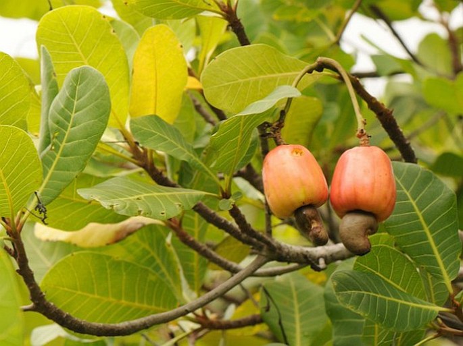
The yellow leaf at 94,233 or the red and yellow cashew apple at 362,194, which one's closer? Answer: red and yellow cashew apple
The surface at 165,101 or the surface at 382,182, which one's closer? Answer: surface at 382,182
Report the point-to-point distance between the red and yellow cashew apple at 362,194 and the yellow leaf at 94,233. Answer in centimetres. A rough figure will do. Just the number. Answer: 38
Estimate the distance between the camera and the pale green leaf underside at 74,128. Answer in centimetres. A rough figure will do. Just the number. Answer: 98
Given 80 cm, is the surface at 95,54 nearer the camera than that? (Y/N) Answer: N
